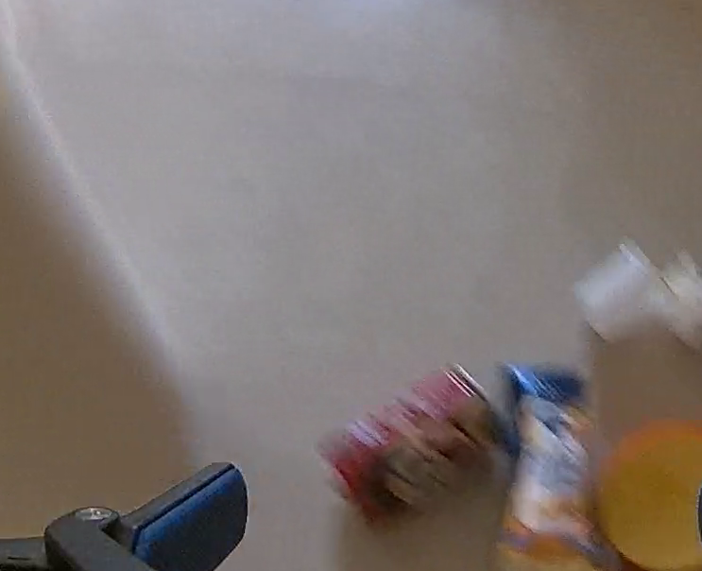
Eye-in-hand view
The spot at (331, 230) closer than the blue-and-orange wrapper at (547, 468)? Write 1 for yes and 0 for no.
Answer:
0
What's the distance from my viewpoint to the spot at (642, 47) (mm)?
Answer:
about 493 millimeters
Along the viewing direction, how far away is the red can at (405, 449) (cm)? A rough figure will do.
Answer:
about 34 centimeters
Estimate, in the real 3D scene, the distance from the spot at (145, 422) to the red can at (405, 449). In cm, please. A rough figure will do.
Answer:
about 15 centimeters
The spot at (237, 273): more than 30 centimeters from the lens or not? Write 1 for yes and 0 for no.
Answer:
1
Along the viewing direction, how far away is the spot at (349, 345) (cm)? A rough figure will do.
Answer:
about 41 centimeters
